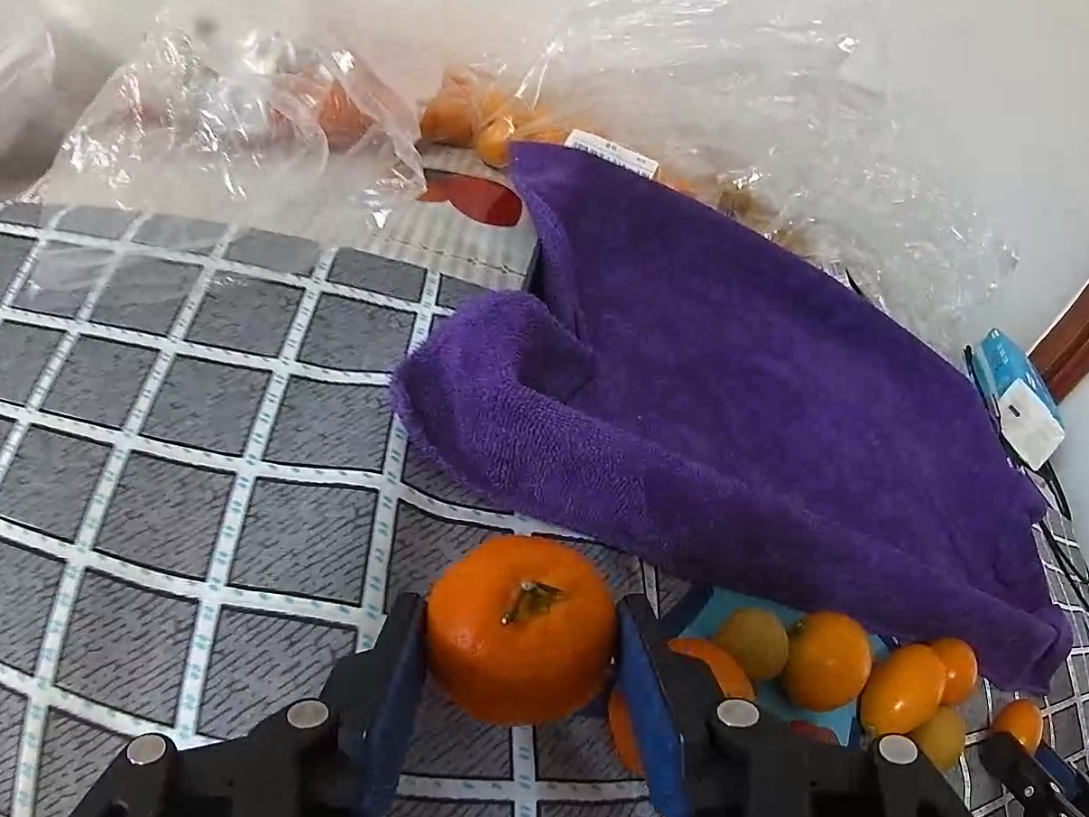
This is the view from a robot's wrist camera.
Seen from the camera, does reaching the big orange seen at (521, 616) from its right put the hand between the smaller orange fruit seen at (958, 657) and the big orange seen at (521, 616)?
yes
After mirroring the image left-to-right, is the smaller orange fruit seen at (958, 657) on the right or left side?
left
